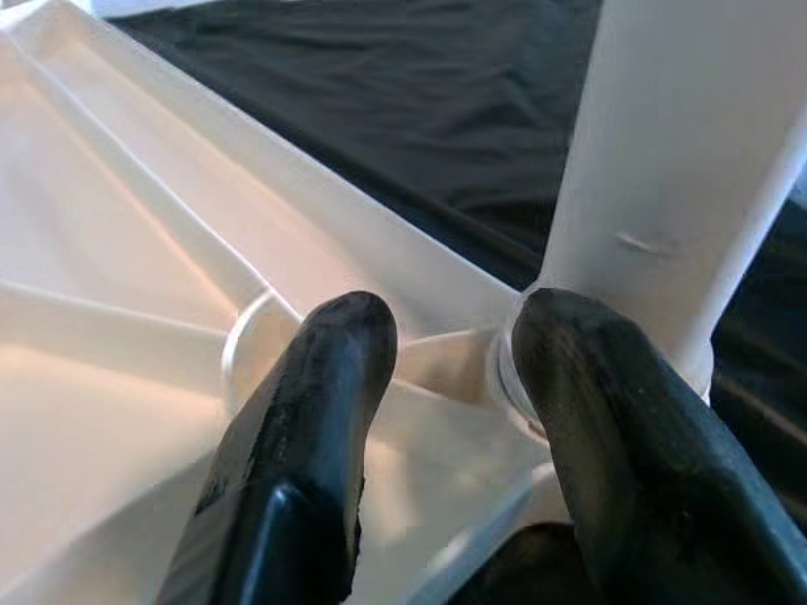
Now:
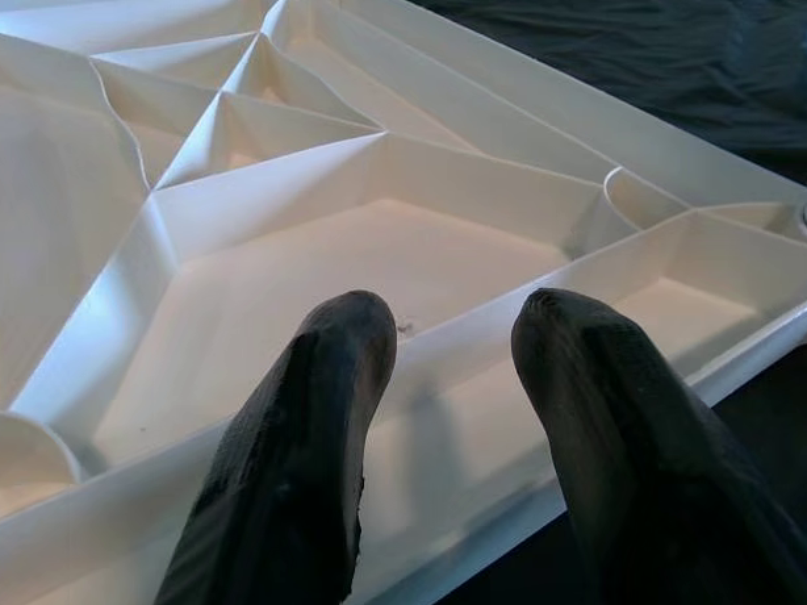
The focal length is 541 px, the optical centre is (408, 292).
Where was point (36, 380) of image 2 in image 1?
out of view
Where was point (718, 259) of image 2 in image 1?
hidden
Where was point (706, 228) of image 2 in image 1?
hidden
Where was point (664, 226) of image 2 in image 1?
hidden
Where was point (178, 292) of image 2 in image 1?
out of view
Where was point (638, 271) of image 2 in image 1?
hidden
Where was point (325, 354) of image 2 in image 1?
on the gripper
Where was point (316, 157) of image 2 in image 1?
out of view
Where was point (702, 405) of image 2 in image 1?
on the gripper
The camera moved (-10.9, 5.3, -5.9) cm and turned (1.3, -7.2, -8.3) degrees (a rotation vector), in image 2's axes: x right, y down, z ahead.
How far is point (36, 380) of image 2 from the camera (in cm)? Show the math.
In image 1: out of view, so can't triangulate
Estimated depth ~ 12.4 cm
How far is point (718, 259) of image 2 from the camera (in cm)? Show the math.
In image 1: hidden, so can't triangulate
Estimated depth ~ 17.7 cm
